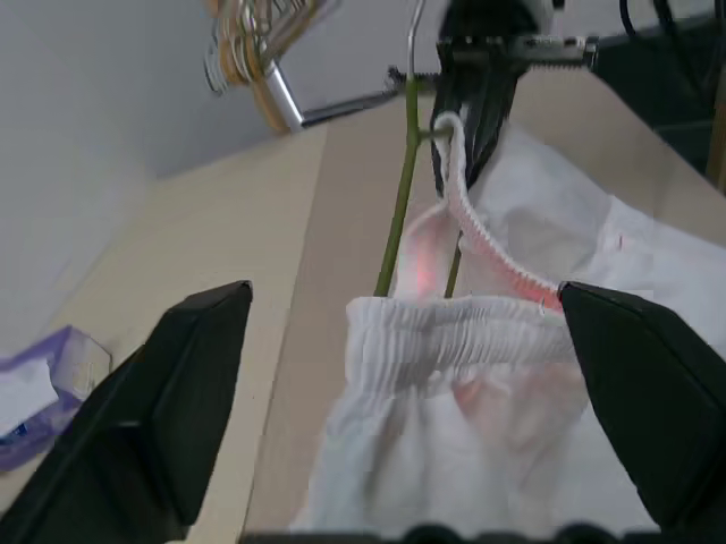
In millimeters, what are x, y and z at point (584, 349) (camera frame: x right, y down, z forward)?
(47, 16, 94)

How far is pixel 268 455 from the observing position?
309 millimetres

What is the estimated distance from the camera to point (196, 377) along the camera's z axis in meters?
0.07

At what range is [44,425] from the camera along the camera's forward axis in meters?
0.40

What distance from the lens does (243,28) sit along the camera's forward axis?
2.143 ft

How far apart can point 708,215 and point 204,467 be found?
1.260ft

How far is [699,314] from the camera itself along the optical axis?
0.27 meters

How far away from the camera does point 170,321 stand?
0.07 meters

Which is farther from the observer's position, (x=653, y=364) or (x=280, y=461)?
(x=280, y=461)

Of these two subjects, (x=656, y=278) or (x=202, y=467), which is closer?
(x=202, y=467)

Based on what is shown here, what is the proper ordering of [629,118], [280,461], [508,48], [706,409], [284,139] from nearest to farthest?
[706,409] → [508,48] → [280,461] → [629,118] → [284,139]

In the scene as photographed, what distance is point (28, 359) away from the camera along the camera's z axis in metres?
0.41

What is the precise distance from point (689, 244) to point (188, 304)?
0.34 m

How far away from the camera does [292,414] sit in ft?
1.08

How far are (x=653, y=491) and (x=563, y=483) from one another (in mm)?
183

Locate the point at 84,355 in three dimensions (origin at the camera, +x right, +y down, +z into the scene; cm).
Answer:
(-27.3, 8.1, 43.6)

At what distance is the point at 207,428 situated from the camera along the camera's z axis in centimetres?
7.5

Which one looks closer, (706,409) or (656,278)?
(706,409)

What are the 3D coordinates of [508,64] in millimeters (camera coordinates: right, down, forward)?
(73, -104, 219)

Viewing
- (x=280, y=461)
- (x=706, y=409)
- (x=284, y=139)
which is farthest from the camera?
(x=284, y=139)

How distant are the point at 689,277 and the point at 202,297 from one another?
314 millimetres

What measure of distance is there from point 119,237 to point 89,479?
2.406 feet
